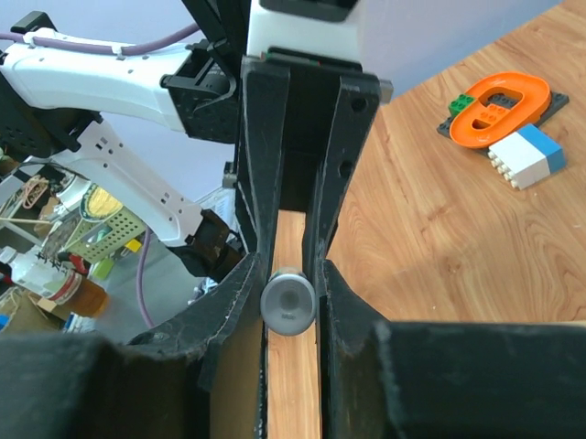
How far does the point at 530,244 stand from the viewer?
0.43 m

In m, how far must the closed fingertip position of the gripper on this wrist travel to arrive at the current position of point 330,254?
0.45

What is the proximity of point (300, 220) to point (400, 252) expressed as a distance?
215 millimetres

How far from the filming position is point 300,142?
0.22 metres

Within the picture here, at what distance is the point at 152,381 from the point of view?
0.05m

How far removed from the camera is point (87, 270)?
100.8cm

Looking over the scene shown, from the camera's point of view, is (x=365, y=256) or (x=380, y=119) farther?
(x=380, y=119)

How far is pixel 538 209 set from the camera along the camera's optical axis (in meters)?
0.45

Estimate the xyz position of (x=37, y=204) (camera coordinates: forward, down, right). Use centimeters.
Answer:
(419.5, -16.0, -269.0)

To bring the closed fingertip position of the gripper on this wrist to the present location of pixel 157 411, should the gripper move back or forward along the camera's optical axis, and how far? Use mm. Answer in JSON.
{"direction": "back", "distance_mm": 96}

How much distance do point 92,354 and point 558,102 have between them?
62.7 centimetres

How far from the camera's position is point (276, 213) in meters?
0.20

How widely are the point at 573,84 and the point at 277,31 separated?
52.7cm

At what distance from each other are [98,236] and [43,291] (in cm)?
20.1

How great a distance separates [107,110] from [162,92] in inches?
3.22

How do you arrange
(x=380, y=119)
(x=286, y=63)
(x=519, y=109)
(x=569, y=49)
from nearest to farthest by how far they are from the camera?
(x=286, y=63) → (x=519, y=109) → (x=569, y=49) → (x=380, y=119)

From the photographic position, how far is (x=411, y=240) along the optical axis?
0.53 metres

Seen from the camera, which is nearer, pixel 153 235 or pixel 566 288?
pixel 566 288

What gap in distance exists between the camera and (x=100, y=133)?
470 mm

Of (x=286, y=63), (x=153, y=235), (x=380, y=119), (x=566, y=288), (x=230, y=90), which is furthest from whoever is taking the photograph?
(x=153, y=235)

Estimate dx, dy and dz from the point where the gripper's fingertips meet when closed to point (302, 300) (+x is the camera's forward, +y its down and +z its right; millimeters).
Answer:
(-21, 9, 4)

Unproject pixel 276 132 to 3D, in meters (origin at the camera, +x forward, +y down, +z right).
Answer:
(0.192, -0.043, -0.008)

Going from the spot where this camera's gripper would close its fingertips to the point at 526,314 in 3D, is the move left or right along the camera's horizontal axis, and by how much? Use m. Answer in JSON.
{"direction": "right", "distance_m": 0.236}

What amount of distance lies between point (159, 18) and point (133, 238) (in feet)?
1.76

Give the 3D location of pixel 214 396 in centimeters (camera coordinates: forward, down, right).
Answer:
(7.0, 3.1, -1.4)

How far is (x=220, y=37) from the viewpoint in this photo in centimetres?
27.4

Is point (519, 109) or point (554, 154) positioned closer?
point (554, 154)
